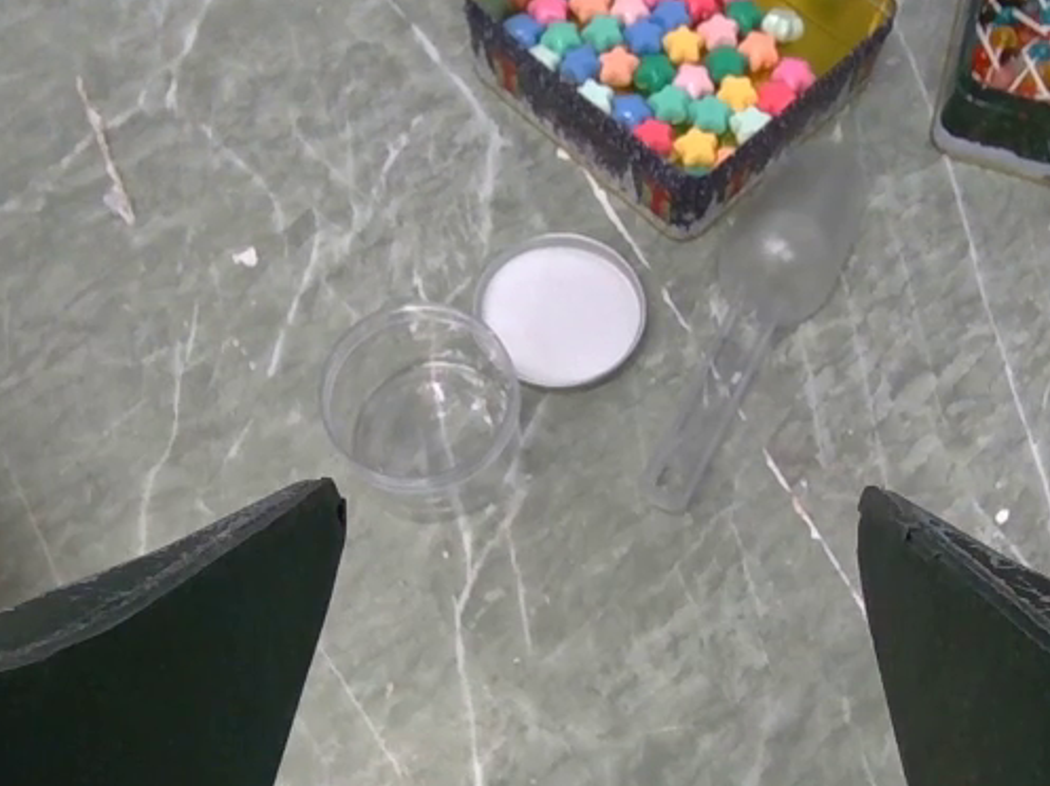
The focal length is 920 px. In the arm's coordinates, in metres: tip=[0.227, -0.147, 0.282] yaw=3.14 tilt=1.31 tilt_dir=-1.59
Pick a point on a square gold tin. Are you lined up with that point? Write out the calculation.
Square gold tin: pixel (679, 203)
Where the gripper would land, going straight down: (576, 698)
Offset right in the picture ≈ 0.043 m
Offset up in the picture ≈ 0.232 m
Picture right, in the arm's axes = (cos(yaw), sin(yaw)) = (cos(3.14), sin(3.14)) = (-1.000, 0.002)
Picture up, in the arm's axes = (-sin(yaw), cos(yaw)) = (-0.002, -1.000)
Move = offset right × picture right + offset up × picture up = 0.043 × (-1.000, 0.002) + 0.232 × (-0.002, -1.000) = (-0.043, -0.232) m
Goal = tip + move = (0.227, -0.147) + (-0.043, -0.232) = (0.184, -0.379) m
Distance to move = √((-0.043)² + (-0.232)²) = 0.236 m
Lined up (within 0.02 m)? 0.236 ≥ 0.02, so no
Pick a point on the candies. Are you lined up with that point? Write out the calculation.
Candies: pixel (662, 43)
Where the gripper would land, going straight down: (576, 698)
Offset right in the picture ≈ 0.036 m
Offset up in the picture ≈ 0.351 m
Picture right, in the arm's axes = (cos(yaw), sin(yaw)) = (cos(3.14), sin(3.14)) = (-1.000, 0.002)
Picture up, in the arm's axes = (-sin(yaw), cos(yaw)) = (-0.002, -1.000)
Move = offset right × picture right + offset up × picture up = 0.036 × (-1.000, 0.002) + 0.351 × (-0.002, -1.000) = (-0.037, -0.351) m
Goal = tip + move = (0.227, -0.147) + (-0.037, -0.351) = (0.190, -0.498) m
Distance to move = √((-0.037)² + (-0.351)²) = 0.353 m
Lined up (within 0.02 m)? 0.353 ≥ 0.02, so no
